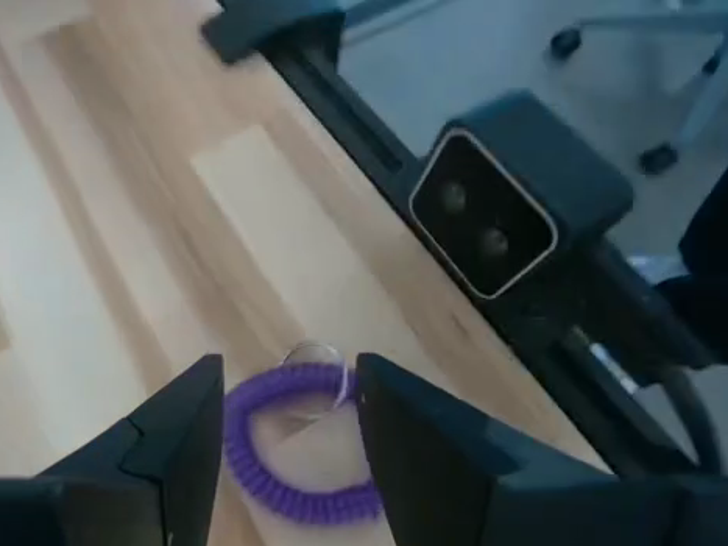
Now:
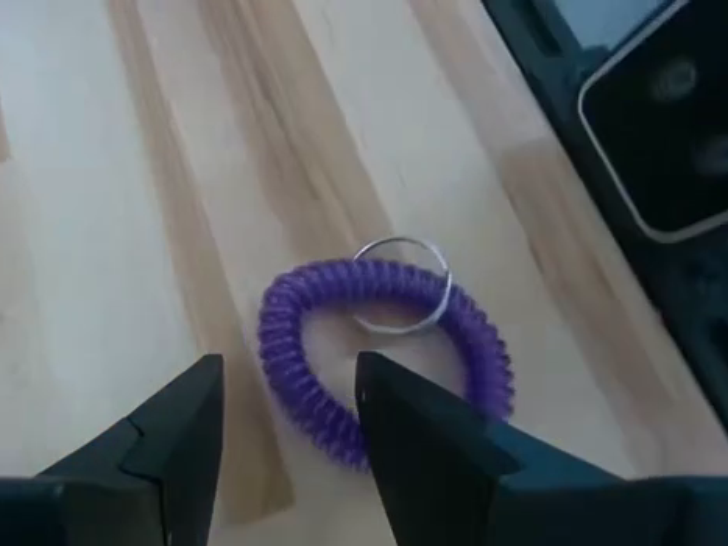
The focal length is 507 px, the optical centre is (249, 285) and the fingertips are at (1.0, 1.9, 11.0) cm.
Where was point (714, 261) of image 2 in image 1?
[534, 304]
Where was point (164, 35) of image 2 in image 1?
[105, 217]
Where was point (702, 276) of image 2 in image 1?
[529, 314]
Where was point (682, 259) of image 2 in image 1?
[515, 306]
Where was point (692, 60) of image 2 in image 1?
[459, 183]
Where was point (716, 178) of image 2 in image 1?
[500, 255]
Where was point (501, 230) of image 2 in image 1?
[383, 314]
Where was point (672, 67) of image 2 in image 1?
[451, 188]
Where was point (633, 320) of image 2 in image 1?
[495, 362]
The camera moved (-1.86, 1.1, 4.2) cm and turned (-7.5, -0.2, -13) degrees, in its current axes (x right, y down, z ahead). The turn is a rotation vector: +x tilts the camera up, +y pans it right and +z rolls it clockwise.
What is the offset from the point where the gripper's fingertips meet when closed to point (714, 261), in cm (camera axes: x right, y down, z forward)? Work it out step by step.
Same point in image 1: (534, 304)
Lens distortion: small
With the camera's turn undone = (534, 304) rotated by (7.5, 0.2, 13) degrees = (531, 302)
Shift in x = 531 - 714 = -183 px
Pixels from centre = 531 - 249 = 282 px
Depth = (focal length × move right - pixels from centre × move ahead) / shift = (507 × (-1.86) - 282 × 4.2) / (-183) = (-943.02 - 1184.4) / (-183) = -2127.42 / (-183) = 11.6 cm
Right of the camera ≈ 10.8 cm
Down from the camera ≈ -0.6 cm
From the fingertips = (right, down, depth) - fingertips = (10.8, -0.6, 11.6) - (1.0, 1.9, 11.0) = (9.8, -2.5, 0.6) cm
If I closed now, would that point be between the fingertips? no
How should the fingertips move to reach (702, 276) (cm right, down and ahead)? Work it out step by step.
Same point in image 1: (529, 314)
Lens distortion: small
With the camera's turn undone = (529, 314) rotated by (7.5, 0.2, 13) degrees = (523, 310)
Shift in x = 523 - 702 = -179 px
Pixels from centre = 523 - 249 = 274 px
Depth = (focal length × move right - pixels from centre × move ahead) / shift = (507 × (-1.86) - 274 × 4.2) / (-179) = (-943.02 - 1150.8) / (-179) = -2093.82 / (-179) = 11.7 cm
Right of the camera = (x - centre x) × depth / focal length = (702 - 249) × 11.7 / 507 = 10.5 cm
Down from the camera = (y - centre y) × depth / focal length = (276 - 285) × 11.7 / 507 = -0.2 cm
From the fingertips = (right, down, depth) - fingertips = (10.5, -0.2, 11.7) - (1.0, 1.9, 11.0) = (9.5, -2.1, 0.7) cm
If I closed now, would that point be between the fingertips? no
